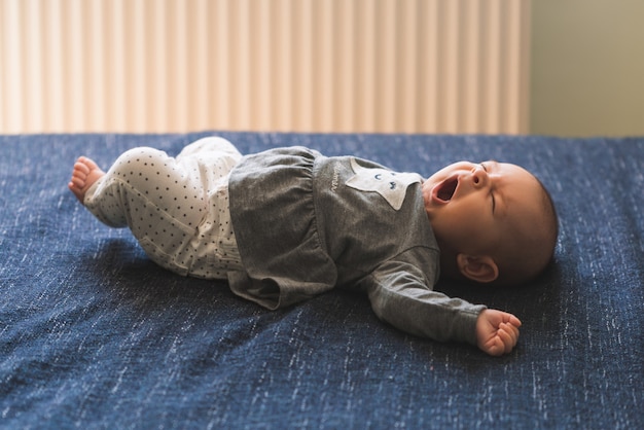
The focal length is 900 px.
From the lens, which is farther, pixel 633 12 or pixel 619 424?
pixel 633 12

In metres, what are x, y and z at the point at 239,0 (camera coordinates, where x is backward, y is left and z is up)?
(-2.42, 0.22, 0.58)

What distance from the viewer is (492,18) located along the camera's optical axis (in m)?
2.43

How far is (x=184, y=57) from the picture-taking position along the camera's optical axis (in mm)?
2449

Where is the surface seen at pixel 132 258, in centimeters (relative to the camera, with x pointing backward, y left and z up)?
(-136, 29, -7)

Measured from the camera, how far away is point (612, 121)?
2521mm

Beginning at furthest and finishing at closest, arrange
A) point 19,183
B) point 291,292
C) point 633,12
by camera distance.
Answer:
point 633,12
point 19,183
point 291,292

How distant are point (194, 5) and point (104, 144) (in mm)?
751

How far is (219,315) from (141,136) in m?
0.78

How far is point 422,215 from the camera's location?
129cm

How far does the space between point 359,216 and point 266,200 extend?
135 mm

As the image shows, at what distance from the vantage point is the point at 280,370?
103 cm

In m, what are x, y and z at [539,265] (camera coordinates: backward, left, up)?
(-1.28, -0.31, -0.07)

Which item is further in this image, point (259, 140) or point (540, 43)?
point (540, 43)

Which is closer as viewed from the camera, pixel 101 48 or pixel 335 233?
pixel 335 233

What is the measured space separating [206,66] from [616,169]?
1.21 metres

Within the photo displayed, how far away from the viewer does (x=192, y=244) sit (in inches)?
51.8

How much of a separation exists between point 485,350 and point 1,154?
1082 mm

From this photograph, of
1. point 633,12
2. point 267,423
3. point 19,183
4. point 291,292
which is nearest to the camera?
point 267,423

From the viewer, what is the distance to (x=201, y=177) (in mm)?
1393

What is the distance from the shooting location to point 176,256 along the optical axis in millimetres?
1313

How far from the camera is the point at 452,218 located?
4.20ft

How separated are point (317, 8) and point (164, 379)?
5.31ft
